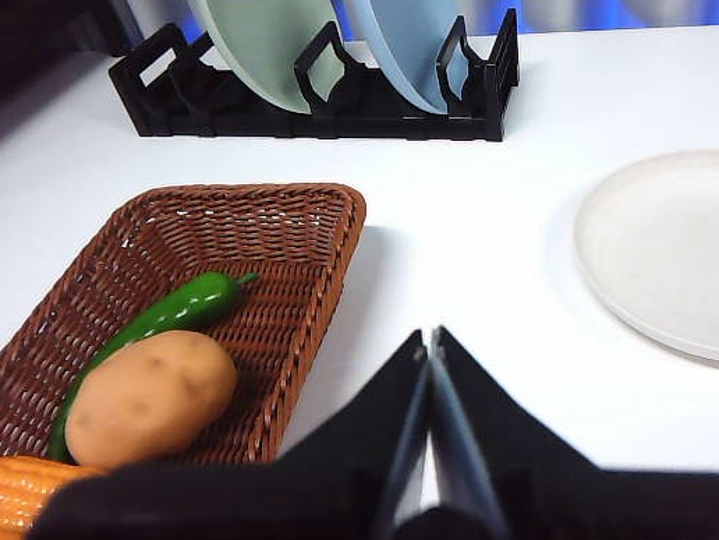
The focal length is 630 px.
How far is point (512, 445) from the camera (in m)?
0.083
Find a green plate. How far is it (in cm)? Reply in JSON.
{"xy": [262, 2], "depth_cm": 64.5}
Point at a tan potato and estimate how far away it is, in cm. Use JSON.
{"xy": [142, 406], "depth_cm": 32.0}
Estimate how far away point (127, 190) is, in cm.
62.1
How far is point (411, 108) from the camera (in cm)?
60.7
